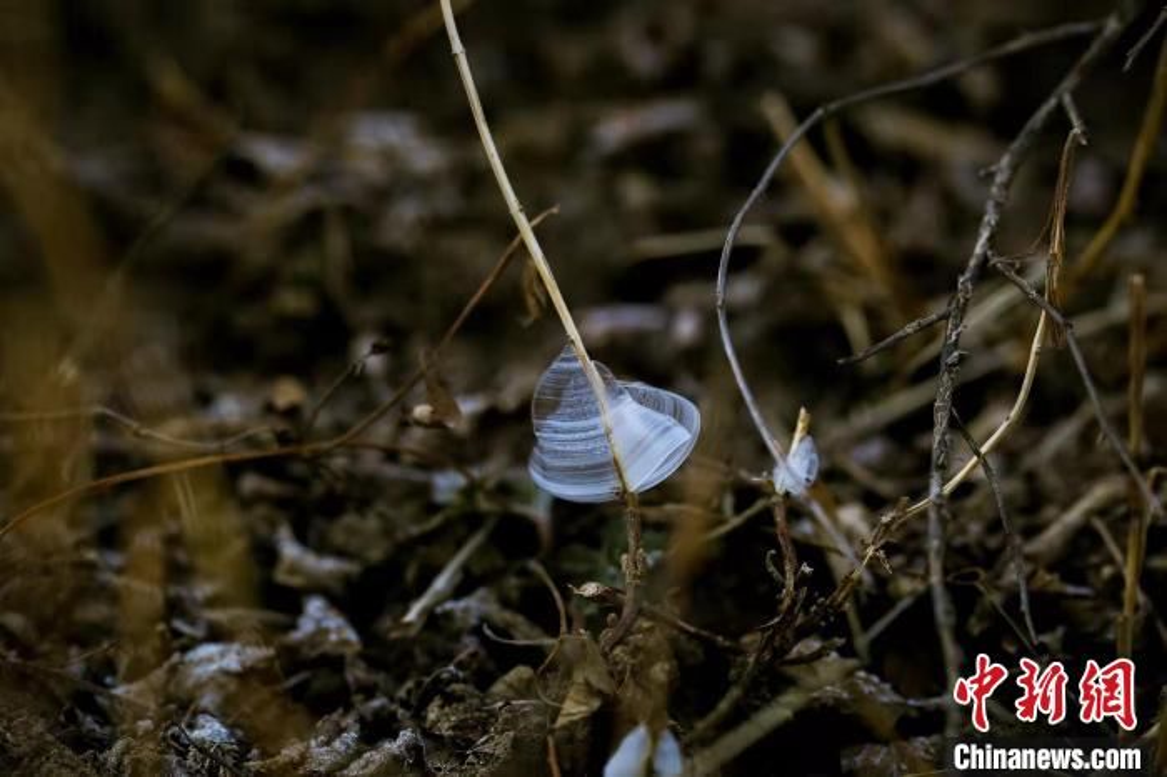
is the dried twig at (816, 122) behind the spot at (145, 287) depth-wise
=> nope
how far away is the small ice sliver at (587, 442) from the camera in this shot
=> Roughly 27.2 centimetres.
the depth at the spot at (304, 599)?
=> Roughly 31.6 centimetres.
Range to the spot at (676, 335)?
=> It's about 40.3 centimetres away.
